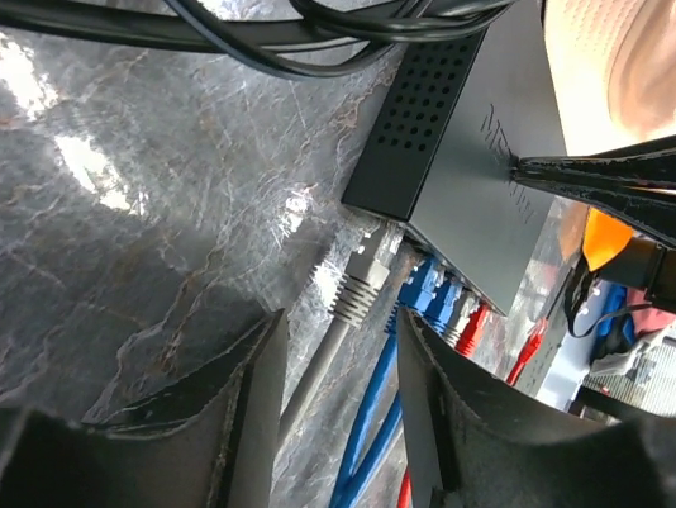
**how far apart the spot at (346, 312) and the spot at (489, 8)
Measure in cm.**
I get 9.5cm.

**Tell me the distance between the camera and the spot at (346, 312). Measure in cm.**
The depth is 15.6cm.

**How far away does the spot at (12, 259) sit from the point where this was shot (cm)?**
It's about 8.8cm away.

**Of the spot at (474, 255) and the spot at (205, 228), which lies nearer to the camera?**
The spot at (205, 228) is in front.

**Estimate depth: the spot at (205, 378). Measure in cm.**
Its depth is about 9.3cm.

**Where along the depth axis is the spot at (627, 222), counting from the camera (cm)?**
Roughly 18.0cm.

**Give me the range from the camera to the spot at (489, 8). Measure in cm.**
Maybe 8.8cm.

